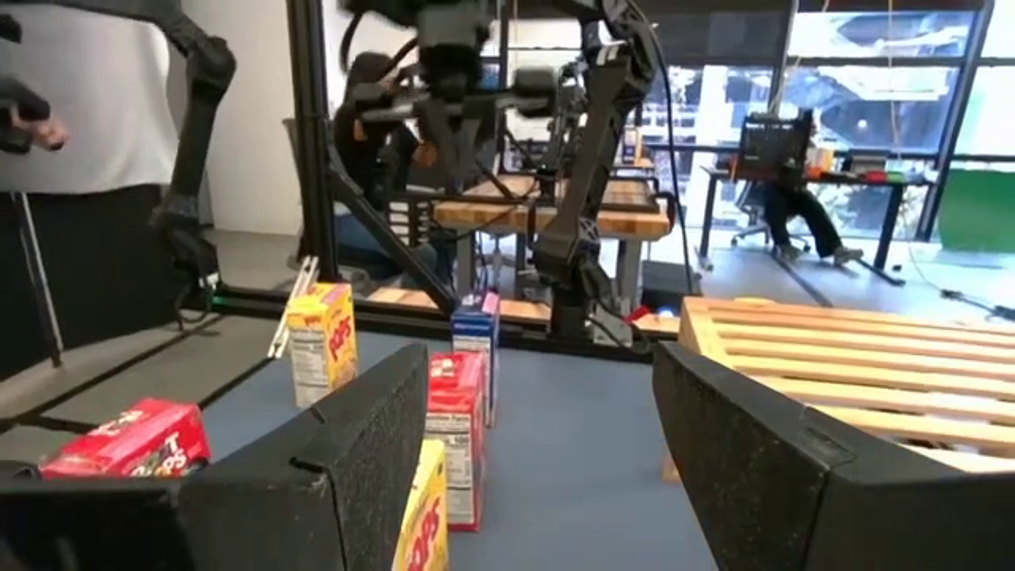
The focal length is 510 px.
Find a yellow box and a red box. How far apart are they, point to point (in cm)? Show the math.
Yellow box: pixel (319, 322), depth ≈ 51.3 cm
Red box: pixel (455, 370), depth ≈ 38.8 cm
Difference in the image plane ≈ 15.2 cm
Depth difference = 51.3 - 38.8 = 12.5 cm
Straight-line distance = √(difference in the image plane² + depth difference²) = √(15.2² + 12.5²) = 19.7 cm
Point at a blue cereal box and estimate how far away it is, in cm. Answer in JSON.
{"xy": [478, 316], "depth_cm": 49.0}
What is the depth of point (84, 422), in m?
1.94
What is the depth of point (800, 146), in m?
3.66
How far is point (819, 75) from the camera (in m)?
3.91
